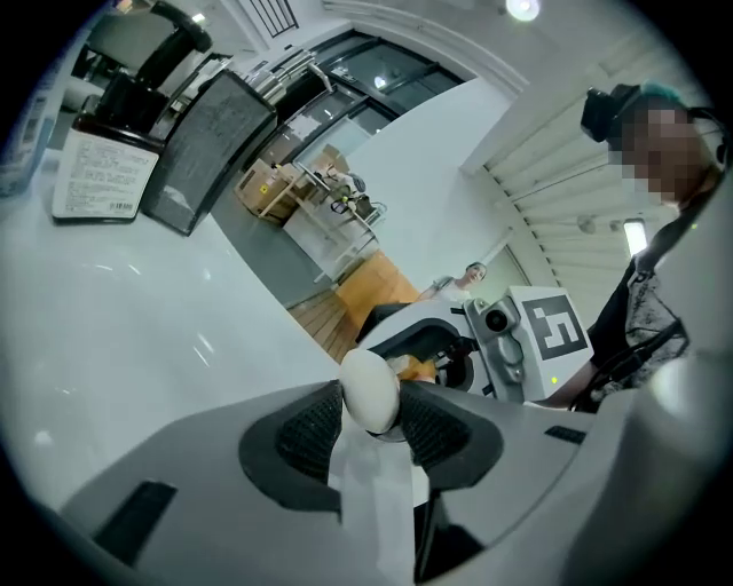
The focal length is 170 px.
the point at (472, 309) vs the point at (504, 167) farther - The point at (504, 167).
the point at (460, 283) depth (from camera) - 1.41 m.
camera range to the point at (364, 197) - 1.43 m.
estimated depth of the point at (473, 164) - 1.67 m.
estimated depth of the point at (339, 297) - 2.13 m.
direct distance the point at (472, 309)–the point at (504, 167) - 2.64 m.
